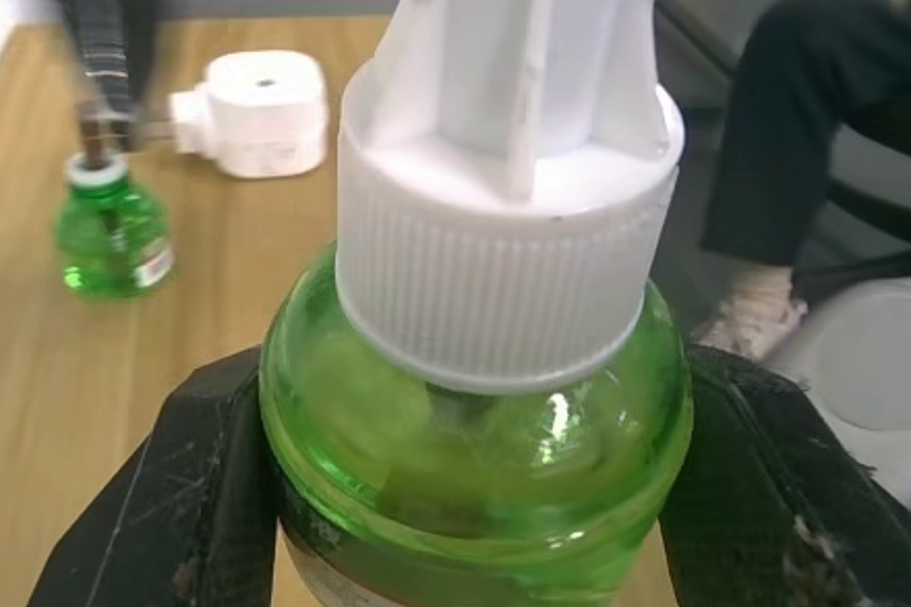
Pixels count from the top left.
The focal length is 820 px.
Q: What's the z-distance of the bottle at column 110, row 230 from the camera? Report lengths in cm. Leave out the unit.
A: 31.2
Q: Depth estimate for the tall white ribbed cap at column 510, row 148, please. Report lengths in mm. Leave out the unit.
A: 57
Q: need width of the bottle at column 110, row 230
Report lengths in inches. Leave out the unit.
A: 1.6
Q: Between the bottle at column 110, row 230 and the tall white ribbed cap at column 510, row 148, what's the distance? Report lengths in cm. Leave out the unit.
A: 28.0
